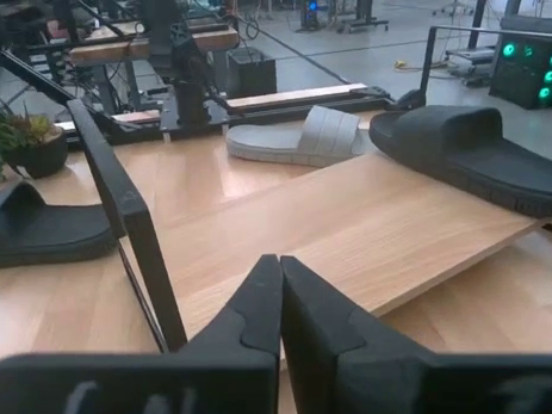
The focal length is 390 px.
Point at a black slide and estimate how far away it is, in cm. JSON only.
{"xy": [444, 138], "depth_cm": 38.3}
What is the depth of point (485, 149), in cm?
39.2
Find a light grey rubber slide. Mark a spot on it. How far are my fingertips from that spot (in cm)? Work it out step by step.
Where the fingertips would meet: pixel (282, 280), depth ≈ 10.9 cm
Light grey rubber slide: pixel (330, 141), depth ≈ 53.7 cm
Forward = object depth − fingertip depth = 53.7 − 10.9 = 42.8 cm
Right of the fingertips ≈ 10.8 cm
Down from the fingertips ≈ -11.8 cm
Straight-line distance = √(forward² + right² + down²) = √(42.8² + 10.8² + (-11.8)²) = 45.7 cm
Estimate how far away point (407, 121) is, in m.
0.422
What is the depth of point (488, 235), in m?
0.322
